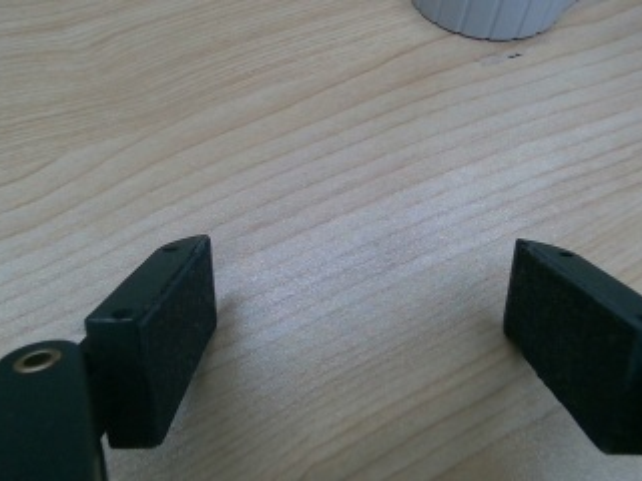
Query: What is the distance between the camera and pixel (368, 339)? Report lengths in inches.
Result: Approx. 4.2 in
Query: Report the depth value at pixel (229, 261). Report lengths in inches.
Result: Approx. 4.6 in
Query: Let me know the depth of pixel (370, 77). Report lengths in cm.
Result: Approx. 15.0 cm
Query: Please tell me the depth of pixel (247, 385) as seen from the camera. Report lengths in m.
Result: Approx. 0.102 m
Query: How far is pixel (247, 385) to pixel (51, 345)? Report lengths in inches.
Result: Approx. 1.9 in
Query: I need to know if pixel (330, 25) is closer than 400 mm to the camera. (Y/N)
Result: Y
